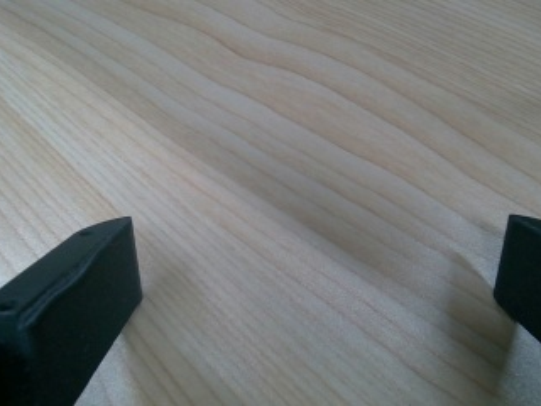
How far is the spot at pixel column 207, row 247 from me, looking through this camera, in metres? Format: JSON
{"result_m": 0.096}
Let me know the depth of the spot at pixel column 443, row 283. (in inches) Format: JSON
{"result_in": 3.6}
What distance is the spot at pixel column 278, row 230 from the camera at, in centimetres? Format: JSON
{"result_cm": 9.9}
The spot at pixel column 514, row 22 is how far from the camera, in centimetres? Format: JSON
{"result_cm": 13.7}
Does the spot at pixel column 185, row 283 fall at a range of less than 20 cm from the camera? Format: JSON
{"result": true}
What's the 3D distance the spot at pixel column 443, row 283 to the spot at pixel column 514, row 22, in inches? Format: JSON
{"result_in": 4.4}
